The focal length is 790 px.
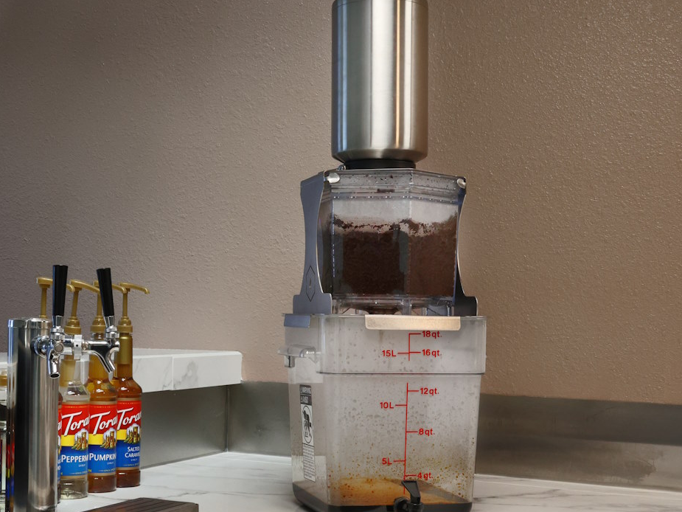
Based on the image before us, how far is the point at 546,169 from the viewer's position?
1430 millimetres

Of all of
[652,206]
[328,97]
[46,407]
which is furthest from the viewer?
[328,97]

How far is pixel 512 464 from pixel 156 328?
82 centimetres

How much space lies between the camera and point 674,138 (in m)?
1.35

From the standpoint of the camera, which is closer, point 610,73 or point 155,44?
point 610,73

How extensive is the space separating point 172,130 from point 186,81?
11 centimetres

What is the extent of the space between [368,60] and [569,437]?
0.73 m

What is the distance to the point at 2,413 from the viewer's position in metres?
1.08

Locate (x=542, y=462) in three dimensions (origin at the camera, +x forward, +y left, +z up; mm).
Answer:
(1400, -354, -364)

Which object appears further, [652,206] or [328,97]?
[328,97]

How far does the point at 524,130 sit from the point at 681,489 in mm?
666

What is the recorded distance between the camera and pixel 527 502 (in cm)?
123

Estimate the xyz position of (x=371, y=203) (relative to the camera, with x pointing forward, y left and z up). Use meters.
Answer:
(1.12, -0.04, 0.07)

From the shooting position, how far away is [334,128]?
1235 millimetres

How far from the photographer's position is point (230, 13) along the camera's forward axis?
1.74 m

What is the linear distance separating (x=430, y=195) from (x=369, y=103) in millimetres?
182

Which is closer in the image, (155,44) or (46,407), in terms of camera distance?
(46,407)

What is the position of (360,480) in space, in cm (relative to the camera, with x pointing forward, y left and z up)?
(106, -3, -30)

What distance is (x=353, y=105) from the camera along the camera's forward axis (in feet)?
3.97

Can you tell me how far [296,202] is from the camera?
64.7 inches

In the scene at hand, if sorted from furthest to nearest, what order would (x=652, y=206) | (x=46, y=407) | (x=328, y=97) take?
(x=328, y=97), (x=652, y=206), (x=46, y=407)

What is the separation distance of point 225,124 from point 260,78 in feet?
0.42

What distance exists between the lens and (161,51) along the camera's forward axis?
181 centimetres
